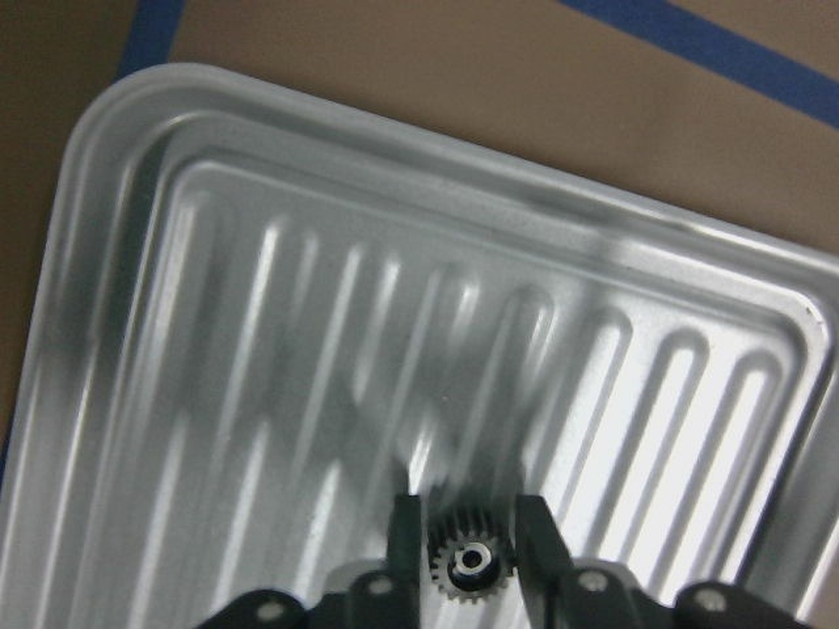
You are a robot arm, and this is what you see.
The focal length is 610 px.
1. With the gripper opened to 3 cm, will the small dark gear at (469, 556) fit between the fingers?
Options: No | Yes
Yes
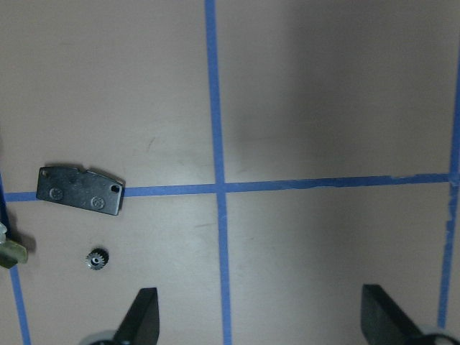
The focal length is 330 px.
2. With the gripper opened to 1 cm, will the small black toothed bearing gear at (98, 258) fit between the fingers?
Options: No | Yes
No
